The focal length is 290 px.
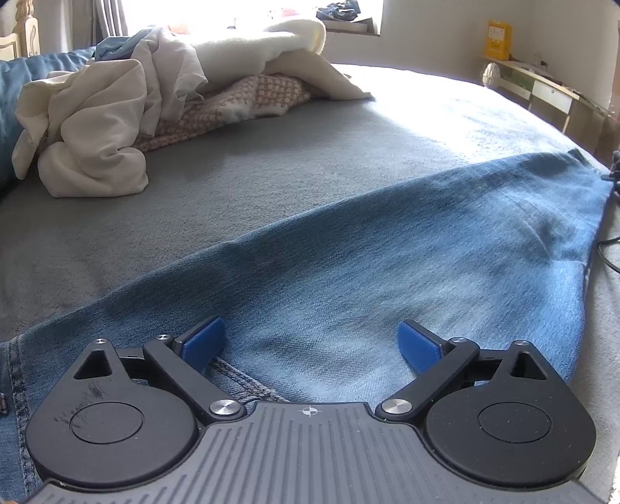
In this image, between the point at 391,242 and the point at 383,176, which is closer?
the point at 391,242

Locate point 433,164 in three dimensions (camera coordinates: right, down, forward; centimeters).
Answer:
(13.5, -10.0, 29.0)

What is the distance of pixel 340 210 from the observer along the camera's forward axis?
0.197m

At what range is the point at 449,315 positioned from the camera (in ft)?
0.510

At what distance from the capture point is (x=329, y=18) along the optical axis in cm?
128.0

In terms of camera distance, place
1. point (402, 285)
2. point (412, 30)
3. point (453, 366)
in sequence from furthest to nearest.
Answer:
point (412, 30) → point (402, 285) → point (453, 366)

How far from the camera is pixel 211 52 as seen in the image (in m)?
0.315

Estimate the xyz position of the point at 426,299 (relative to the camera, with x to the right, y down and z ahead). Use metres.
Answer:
(0.069, 0.026, 0.165)

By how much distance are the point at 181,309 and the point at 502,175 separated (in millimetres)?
327

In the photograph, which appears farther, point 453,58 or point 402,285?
point 453,58

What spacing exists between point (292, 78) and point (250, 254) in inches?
14.65

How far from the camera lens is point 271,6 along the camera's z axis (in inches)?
56.01

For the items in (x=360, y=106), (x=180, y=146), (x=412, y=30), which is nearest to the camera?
(x=180, y=146)

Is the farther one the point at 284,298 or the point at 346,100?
the point at 346,100

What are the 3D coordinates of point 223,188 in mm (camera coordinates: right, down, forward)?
(-78, -60, 249)

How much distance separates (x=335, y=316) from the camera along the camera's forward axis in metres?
0.156

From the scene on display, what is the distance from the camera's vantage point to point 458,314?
0.509 feet

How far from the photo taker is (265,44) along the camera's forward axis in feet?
1.103

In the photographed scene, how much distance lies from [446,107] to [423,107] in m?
0.075

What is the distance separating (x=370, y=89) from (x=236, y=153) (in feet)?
1.275

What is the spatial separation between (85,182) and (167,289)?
0.689 ft

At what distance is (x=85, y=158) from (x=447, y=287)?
0.363m

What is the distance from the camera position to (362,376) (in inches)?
5.18
